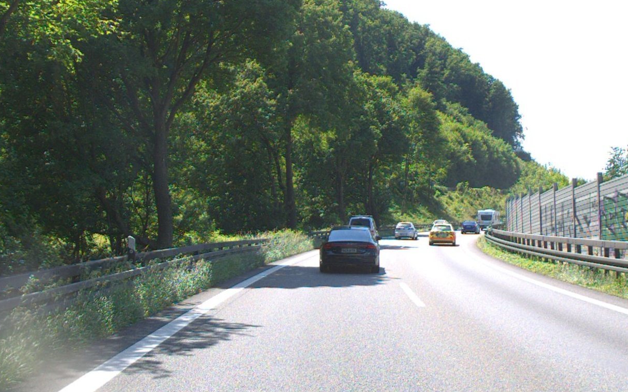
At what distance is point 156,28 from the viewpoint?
87.6 feet

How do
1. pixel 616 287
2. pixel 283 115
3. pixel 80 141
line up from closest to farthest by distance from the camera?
pixel 616 287
pixel 80 141
pixel 283 115

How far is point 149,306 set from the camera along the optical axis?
13.7 meters

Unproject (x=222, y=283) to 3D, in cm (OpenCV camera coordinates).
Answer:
(-231, 209, 2106)

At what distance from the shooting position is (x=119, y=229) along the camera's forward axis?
94.5ft

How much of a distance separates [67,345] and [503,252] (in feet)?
117

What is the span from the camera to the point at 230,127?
5097cm

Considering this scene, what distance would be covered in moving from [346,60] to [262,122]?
28.2 ft

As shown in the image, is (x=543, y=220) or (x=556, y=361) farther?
(x=543, y=220)

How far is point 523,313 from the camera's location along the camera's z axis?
1516 centimetres

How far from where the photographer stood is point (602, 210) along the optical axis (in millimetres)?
29288

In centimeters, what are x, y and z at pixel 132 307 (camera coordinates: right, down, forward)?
(-268, 157, 1238)

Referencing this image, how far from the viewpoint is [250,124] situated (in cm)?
5431

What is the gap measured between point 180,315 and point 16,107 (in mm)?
13761

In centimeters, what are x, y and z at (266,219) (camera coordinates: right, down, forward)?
(-308, 144, 5396)

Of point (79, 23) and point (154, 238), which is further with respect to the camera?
point (154, 238)

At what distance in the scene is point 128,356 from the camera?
31.5 ft

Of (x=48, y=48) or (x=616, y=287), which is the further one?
(x=48, y=48)

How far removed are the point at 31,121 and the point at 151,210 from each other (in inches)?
312

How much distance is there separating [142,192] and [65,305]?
1055 inches

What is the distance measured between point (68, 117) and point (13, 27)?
907 cm

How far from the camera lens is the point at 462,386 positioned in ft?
25.9

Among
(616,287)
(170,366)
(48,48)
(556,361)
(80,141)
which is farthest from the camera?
(80,141)
